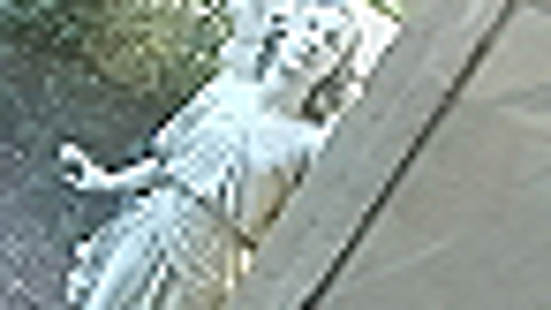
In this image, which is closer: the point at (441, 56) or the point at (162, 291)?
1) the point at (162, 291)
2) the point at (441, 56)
2
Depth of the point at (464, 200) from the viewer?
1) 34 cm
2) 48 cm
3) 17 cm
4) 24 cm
2
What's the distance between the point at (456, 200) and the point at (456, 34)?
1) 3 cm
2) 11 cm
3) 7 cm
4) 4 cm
2
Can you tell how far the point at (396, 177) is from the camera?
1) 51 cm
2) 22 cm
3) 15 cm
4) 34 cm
1
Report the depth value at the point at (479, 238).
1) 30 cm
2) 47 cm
2
